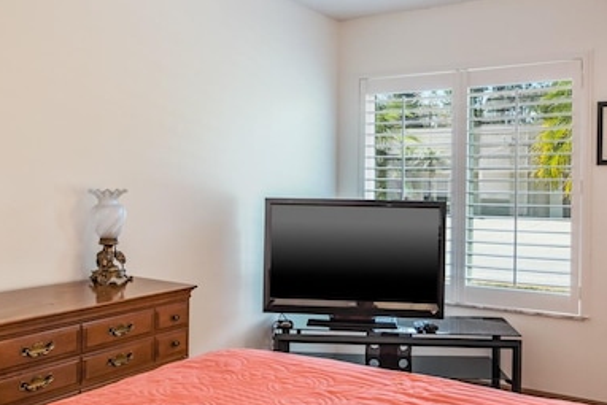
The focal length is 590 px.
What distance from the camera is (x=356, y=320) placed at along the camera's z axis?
12.1 feet

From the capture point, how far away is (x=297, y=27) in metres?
4.18

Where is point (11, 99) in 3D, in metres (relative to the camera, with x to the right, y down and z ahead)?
(-1.26, -0.45, 2.56)

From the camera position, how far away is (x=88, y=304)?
2386 millimetres

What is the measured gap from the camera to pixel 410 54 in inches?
169

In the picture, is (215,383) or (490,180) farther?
(490,180)

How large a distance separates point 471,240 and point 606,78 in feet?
4.39

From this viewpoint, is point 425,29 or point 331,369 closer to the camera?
point 331,369

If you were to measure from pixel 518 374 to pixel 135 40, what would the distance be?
2838mm

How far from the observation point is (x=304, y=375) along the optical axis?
1828 millimetres

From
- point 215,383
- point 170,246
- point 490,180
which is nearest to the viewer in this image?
point 215,383

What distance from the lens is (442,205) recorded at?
143 inches

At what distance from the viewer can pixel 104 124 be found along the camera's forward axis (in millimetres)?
2936

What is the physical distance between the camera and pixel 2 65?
8.28 feet

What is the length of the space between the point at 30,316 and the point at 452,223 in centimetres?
283

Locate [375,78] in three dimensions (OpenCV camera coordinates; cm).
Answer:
(56, -95, 447)

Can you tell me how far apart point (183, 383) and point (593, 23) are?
10.8 feet

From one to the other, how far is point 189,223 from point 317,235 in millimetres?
809

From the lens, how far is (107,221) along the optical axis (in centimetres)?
275

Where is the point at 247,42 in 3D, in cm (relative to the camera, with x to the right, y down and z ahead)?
(-36, -103, 373)

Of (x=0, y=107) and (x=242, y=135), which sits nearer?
(x=0, y=107)

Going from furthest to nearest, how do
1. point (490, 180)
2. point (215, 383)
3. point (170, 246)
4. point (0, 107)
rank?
point (490, 180) → point (170, 246) → point (0, 107) → point (215, 383)

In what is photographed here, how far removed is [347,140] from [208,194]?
1.50 meters
